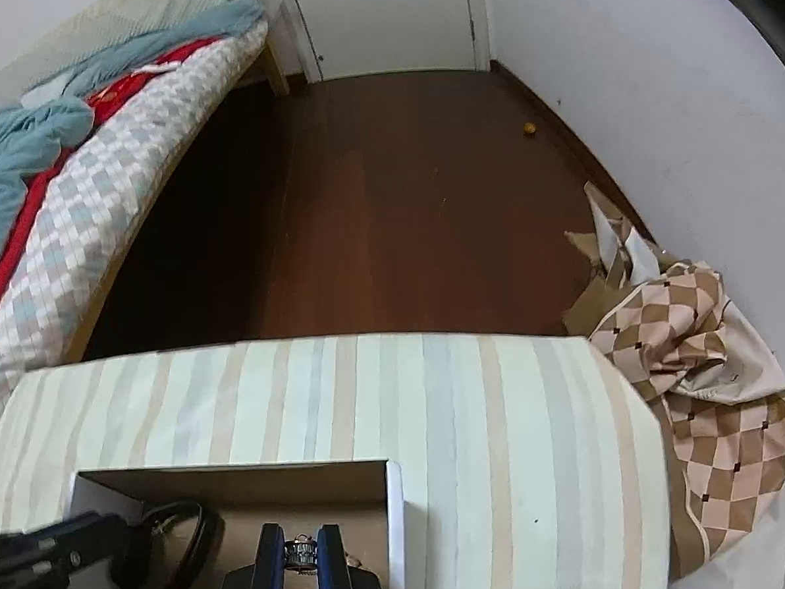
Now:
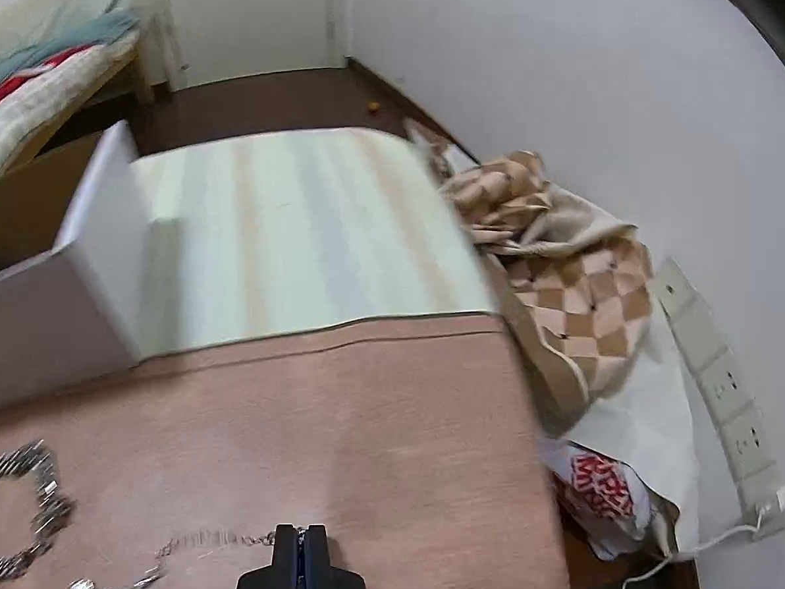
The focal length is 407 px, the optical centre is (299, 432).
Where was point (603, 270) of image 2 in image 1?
[756, 427]
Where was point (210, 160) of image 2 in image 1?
[455, 392]
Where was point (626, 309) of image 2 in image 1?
[764, 479]
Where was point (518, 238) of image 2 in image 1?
[691, 376]
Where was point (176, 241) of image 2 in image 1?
[430, 553]
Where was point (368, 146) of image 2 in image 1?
[621, 420]
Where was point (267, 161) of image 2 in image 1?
[520, 422]
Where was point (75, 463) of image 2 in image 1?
out of view
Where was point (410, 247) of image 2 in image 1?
out of view
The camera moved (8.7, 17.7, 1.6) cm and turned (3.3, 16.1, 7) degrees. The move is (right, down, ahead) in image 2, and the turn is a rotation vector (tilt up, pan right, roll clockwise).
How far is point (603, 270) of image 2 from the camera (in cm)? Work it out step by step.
In image 1: (756, 427)
Lens distortion: too large to triangulate
Depth ~ 42.6 cm
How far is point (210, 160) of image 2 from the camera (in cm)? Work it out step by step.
In image 1: (455, 392)
Lens distortion: too large to triangulate
Depth ~ 23.8 cm
